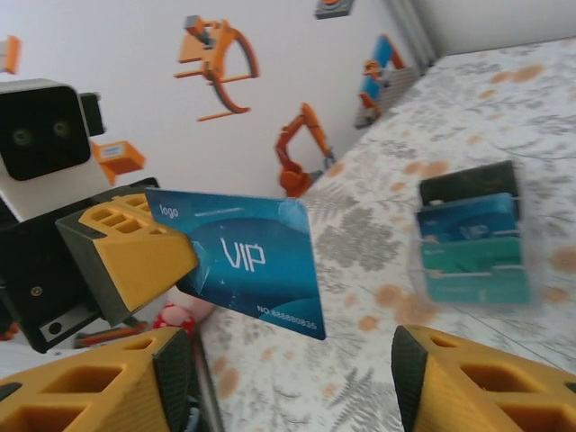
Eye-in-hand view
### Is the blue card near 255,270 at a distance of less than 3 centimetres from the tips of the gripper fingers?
Nope

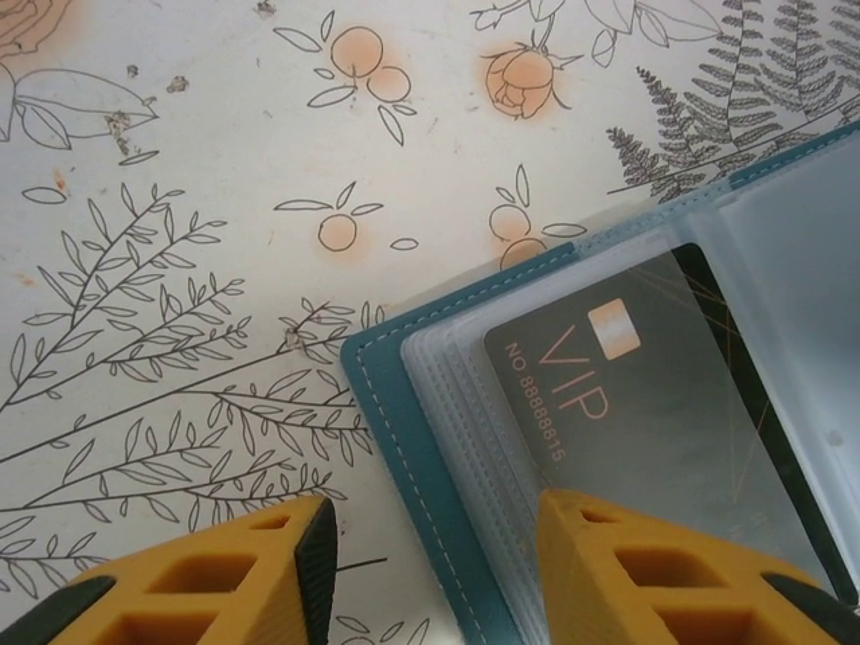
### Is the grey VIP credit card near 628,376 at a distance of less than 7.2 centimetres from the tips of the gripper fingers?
Yep

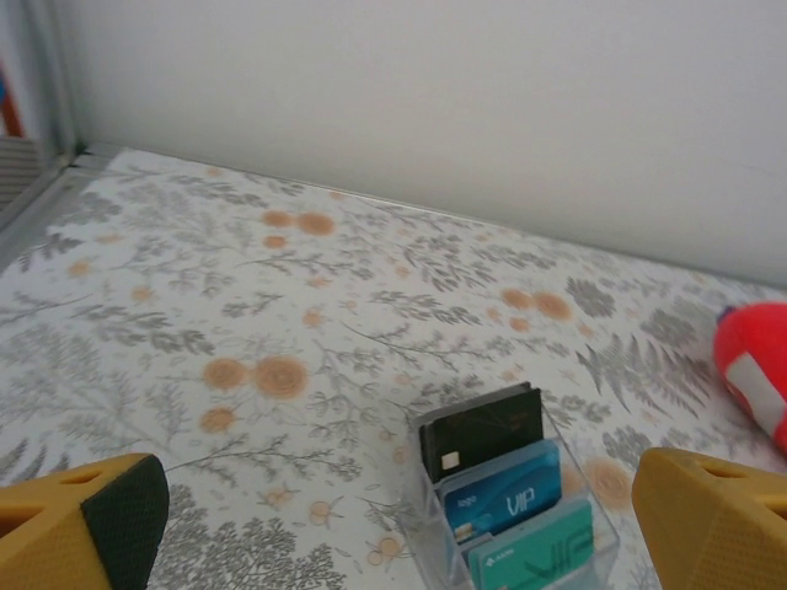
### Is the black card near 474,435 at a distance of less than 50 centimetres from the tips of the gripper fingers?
Yep

